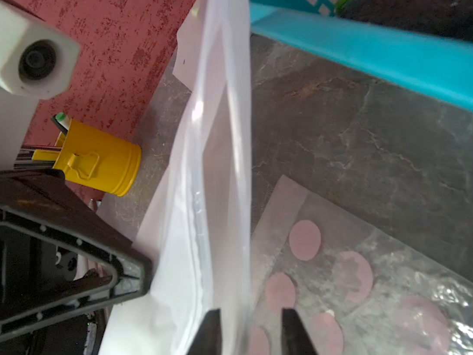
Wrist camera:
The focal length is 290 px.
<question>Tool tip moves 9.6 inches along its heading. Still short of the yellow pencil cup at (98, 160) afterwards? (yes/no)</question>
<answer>Yes</answer>
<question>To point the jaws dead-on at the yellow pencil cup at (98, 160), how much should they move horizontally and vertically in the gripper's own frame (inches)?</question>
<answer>To center the yellow pencil cup at (98, 160) on the tool axis, the gripper moves 9.5 inches left and 4.5 inches down.</answer>
